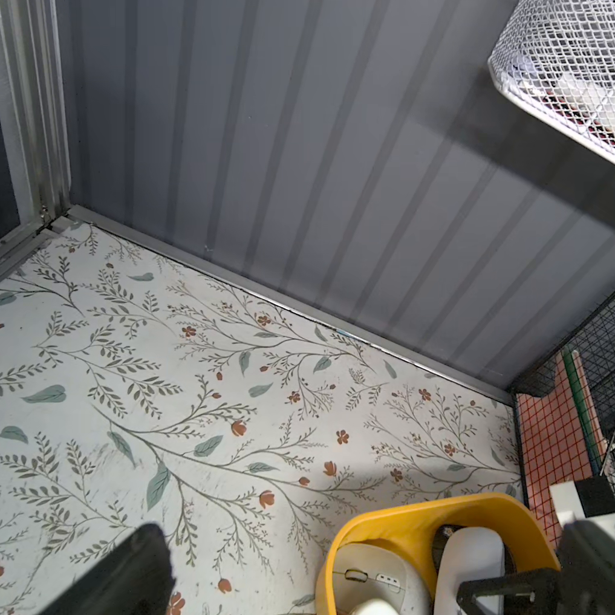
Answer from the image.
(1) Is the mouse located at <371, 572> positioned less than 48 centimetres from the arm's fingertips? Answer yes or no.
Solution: Yes
